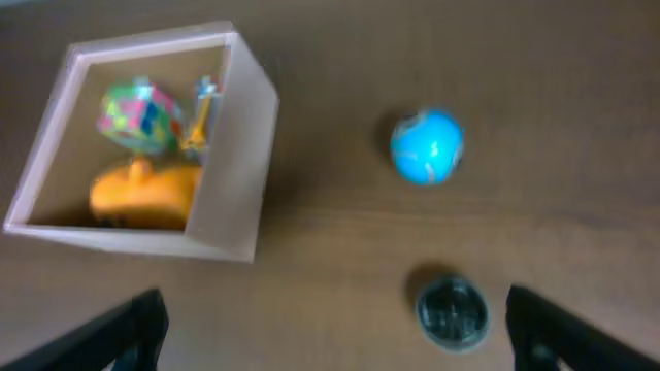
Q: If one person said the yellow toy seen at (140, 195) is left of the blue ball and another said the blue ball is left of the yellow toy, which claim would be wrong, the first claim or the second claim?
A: The second claim
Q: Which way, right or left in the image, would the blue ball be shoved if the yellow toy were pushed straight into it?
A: Right
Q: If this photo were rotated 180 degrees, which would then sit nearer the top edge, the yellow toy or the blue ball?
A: The yellow toy
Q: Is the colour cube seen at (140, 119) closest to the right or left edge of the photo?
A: Left
